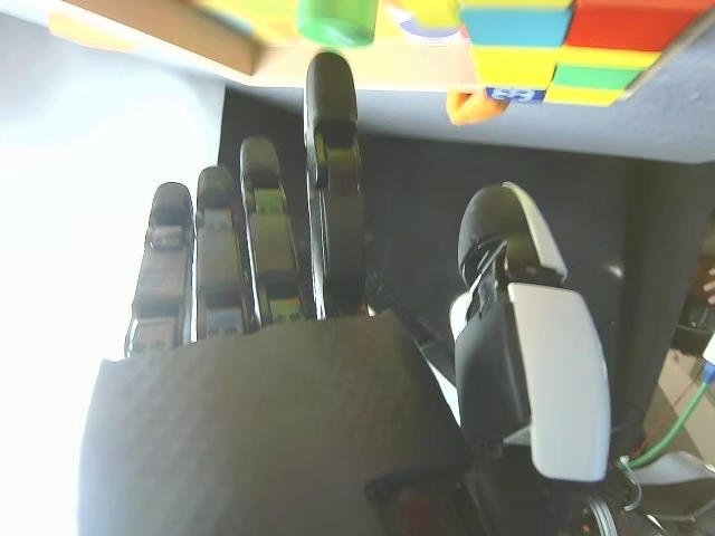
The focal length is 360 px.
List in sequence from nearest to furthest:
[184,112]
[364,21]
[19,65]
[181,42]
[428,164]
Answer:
[364,21] → [181,42] → [19,65] → [184,112] → [428,164]

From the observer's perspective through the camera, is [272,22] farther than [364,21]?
Yes

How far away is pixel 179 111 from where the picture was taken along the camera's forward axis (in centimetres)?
37.3

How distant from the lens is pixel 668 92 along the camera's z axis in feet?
0.74

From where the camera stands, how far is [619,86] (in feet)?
0.43

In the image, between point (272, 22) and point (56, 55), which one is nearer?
point (272, 22)

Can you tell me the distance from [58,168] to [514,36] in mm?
387

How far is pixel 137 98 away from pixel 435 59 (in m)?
0.31

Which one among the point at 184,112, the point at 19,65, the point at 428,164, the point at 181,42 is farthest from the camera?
the point at 428,164

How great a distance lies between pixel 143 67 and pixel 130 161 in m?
0.09

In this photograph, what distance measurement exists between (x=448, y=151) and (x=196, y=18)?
50.6 cm

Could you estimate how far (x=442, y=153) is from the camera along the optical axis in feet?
2.06

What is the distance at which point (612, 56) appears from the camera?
104 mm

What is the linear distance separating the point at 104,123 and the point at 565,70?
0.39m

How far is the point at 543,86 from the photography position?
0.470 ft

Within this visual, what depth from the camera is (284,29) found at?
0.20 meters

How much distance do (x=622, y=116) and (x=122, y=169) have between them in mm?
481

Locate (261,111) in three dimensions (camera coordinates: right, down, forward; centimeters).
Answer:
(-13.3, -23.9, 47.6)

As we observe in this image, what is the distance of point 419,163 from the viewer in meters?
0.65

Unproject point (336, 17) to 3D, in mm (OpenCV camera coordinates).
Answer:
(-8, -88, 113)

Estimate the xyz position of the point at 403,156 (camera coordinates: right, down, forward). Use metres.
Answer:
(0.081, -0.241, 0.655)

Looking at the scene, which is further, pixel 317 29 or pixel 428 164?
pixel 428 164

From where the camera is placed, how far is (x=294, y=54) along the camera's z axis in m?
0.22
